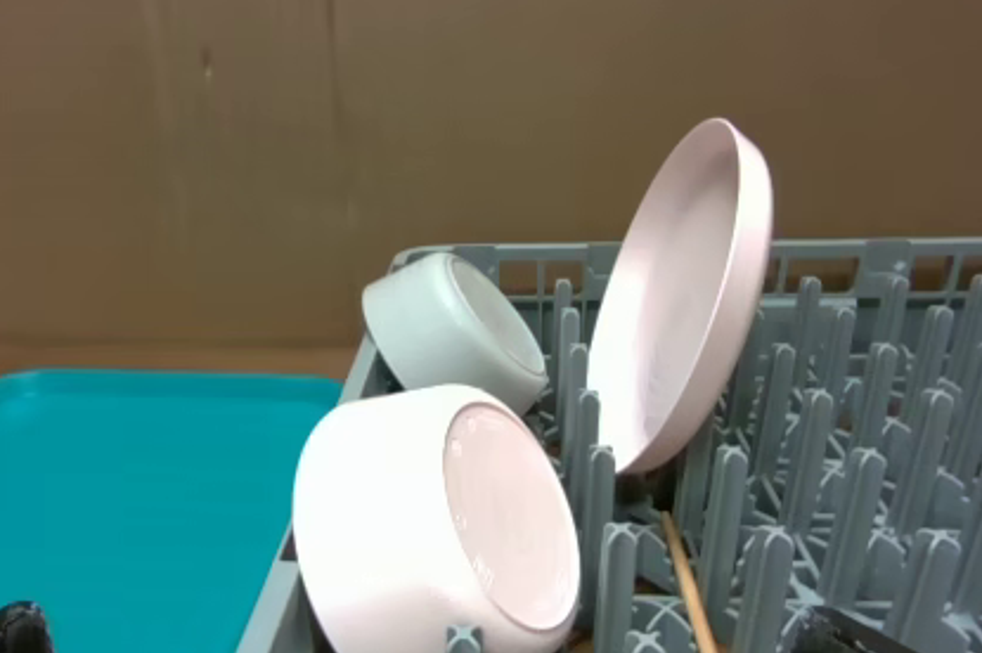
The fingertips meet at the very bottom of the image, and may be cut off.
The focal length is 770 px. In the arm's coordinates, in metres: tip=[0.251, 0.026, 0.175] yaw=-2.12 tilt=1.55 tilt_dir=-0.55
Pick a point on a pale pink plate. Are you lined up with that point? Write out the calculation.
Pale pink plate: at (689, 270)
Where the gripper would land if lowered straight down: below the picture
Error right in the picture ≈ 0.142 m
Error up in the picture ≈ 0.322 m
Picture right, in the arm's axes = (cos(yaw), sin(yaw)) = (cos(-2.12), sin(-2.12)) = (-0.522, -0.853)
Picture up, in the arm's axes = (-sin(yaw), cos(yaw)) = (0.853, -0.522)
Move = error right × picture right + error up × picture up = 0.142 × (-0.522, -0.853) + 0.322 × (0.853, -0.522) = (0.201, -0.289) m
Goal = tip + move = (0.251, 0.026) + (0.201, -0.289) = (0.452, -0.263) m
Distance to move = √(0.201² + (-0.289)²) = 0.352 m
Lined up (within 0.02 m)? 0.352 ≥ 0.02, so no
